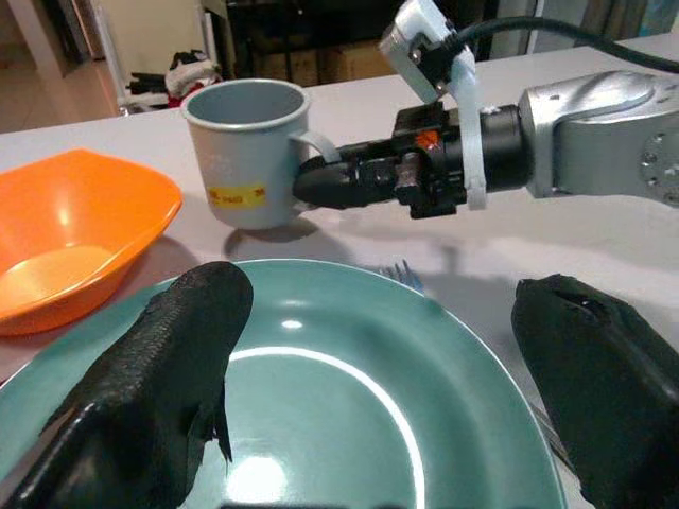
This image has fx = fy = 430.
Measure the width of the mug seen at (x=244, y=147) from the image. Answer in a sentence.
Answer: The width across the mug seen at (x=244, y=147) works out to 7.1 cm.
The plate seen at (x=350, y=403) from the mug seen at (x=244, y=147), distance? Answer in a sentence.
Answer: Between the plate seen at (x=350, y=403) and the mug seen at (x=244, y=147), the distance is 15.9 cm.
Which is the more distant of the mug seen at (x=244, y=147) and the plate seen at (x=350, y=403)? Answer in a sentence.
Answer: Between the mug seen at (x=244, y=147) and the plate seen at (x=350, y=403), the one lying at greater depth is the mug.
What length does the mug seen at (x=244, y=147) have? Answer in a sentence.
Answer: Taking its longest dimension, the mug seen at (x=244, y=147) measures about 10.6 cm.
